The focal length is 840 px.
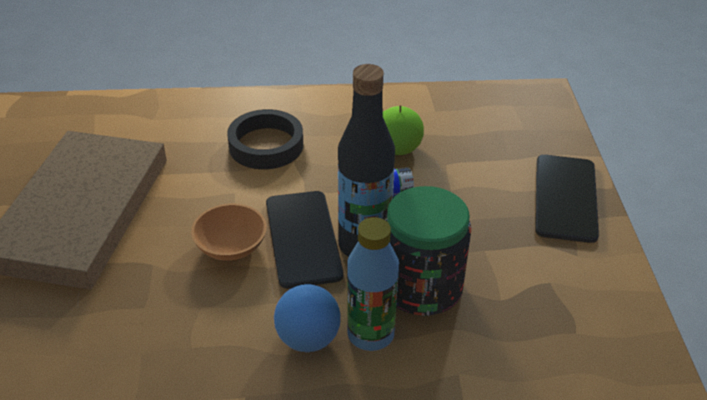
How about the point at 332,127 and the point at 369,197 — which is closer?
the point at 369,197

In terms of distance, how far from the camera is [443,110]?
1.163 metres

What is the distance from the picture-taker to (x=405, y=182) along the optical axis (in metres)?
1.007

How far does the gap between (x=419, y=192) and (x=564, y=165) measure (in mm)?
283

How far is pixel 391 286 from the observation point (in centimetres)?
79.8

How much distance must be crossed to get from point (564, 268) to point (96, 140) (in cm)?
59.2

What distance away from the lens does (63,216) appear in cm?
95.3

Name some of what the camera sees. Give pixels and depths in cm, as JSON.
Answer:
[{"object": "bowl", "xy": [228, 231], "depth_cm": 97.4}]

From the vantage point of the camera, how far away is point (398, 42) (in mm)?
2629

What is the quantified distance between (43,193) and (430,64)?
171.4 centimetres

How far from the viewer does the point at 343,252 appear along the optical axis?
3.123 ft

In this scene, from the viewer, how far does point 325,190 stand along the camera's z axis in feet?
3.396

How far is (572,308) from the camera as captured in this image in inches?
35.23

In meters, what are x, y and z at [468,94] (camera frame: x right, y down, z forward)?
(0.164, -0.150, 1.193)

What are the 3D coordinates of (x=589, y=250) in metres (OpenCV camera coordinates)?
(0.270, 0.058, 0.961)

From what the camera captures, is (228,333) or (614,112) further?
(614,112)

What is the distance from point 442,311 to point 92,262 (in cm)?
37.7

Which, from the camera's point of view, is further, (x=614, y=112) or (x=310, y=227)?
(x=614, y=112)
